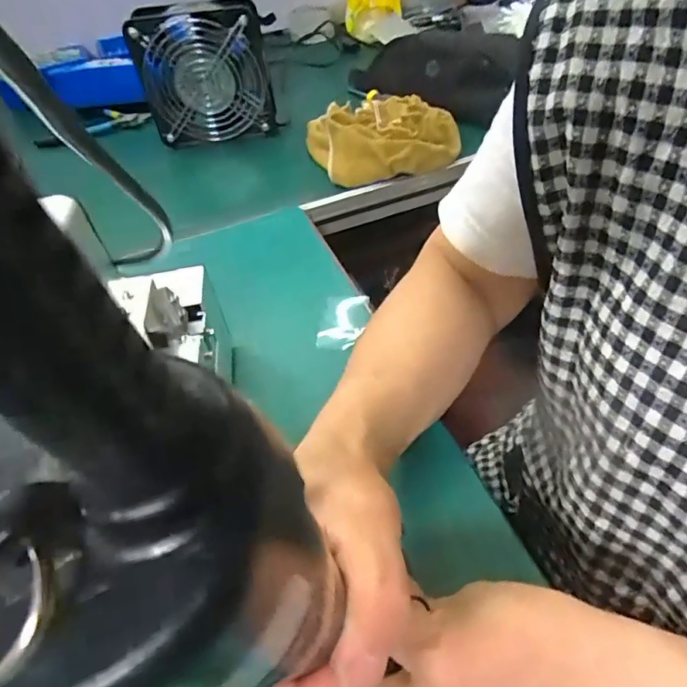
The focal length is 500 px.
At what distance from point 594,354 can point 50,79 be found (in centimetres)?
81.9

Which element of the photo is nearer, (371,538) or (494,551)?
(371,538)

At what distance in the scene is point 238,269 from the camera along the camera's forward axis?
55.0 centimetres

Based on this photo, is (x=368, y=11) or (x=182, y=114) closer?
(x=182, y=114)

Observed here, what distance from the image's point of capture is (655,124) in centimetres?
19.8

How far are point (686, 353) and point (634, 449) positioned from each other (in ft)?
0.189

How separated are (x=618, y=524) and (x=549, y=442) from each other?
3.11 inches

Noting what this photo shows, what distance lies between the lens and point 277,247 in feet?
1.807

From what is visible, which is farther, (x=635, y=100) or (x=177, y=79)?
(x=177, y=79)

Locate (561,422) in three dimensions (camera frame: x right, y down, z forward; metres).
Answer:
(0.137, 0.050, 0.315)

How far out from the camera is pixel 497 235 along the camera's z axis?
282 mm

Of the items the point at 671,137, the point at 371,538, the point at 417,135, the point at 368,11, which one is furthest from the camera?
the point at 368,11

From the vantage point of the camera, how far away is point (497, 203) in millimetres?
274

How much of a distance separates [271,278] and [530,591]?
1.401 feet

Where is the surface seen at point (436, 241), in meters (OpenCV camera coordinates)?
(0.064, -0.070, 0.342)

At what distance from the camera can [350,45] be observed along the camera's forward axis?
2.738 feet

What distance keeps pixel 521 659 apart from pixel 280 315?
1.476 ft

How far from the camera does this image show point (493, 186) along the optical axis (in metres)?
0.276

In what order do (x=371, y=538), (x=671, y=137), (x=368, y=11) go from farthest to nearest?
(x=368, y=11) → (x=671, y=137) → (x=371, y=538)

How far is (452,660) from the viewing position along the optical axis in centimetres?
18.5

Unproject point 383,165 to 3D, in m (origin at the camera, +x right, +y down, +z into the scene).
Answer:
(0.043, -0.194, 0.540)

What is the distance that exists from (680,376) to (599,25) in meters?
0.154

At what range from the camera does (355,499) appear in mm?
162
